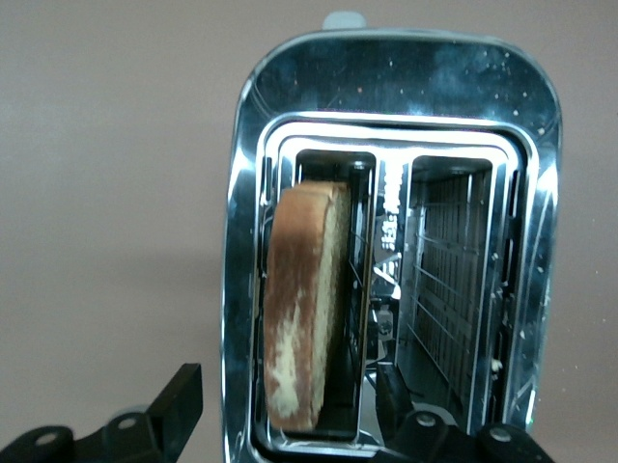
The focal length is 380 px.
If a spotlight crossed the photo starting at the right edge, would it light the toaster at column 436, row 122 before or after lighting the centre?
before
Suppose a pointer is wrongly resting on the toaster at column 436, row 122 instead of the bread slice at column 307, row 248. To fix it, should it slide right or left in the picture?
left
